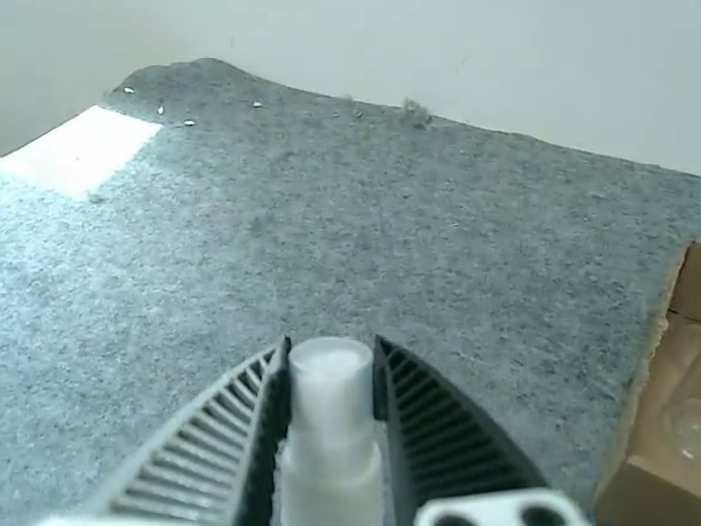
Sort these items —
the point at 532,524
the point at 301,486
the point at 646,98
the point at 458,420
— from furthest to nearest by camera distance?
the point at 646,98 > the point at 301,486 > the point at 458,420 > the point at 532,524

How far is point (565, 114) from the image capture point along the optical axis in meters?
0.508

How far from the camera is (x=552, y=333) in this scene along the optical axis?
355 mm

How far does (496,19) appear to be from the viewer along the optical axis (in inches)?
19.17

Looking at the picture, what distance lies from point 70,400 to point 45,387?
0.063 ft

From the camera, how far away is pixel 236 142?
507 millimetres

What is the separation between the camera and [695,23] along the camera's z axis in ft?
1.414

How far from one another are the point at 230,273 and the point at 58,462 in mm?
155

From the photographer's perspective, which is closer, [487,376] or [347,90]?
[487,376]

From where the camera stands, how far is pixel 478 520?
70mm

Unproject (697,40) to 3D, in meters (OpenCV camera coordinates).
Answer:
(0.281, -0.180, 0.435)

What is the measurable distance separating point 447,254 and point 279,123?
0.744 feet

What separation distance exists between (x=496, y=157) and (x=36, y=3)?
2.110ft

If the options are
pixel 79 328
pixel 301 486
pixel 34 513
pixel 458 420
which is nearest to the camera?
pixel 458 420

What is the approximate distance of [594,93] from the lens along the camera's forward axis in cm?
48.5

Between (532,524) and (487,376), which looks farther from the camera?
(487,376)

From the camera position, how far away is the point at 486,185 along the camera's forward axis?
458mm

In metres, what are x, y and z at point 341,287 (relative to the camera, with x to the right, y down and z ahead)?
(-0.006, 0.017, 0.389)

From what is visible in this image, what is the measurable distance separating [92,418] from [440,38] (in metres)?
0.431

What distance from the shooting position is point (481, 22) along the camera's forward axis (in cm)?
49.2

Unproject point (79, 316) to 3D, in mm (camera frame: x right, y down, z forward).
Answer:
(-176, 34, 359)

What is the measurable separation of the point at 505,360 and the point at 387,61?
1.143 ft
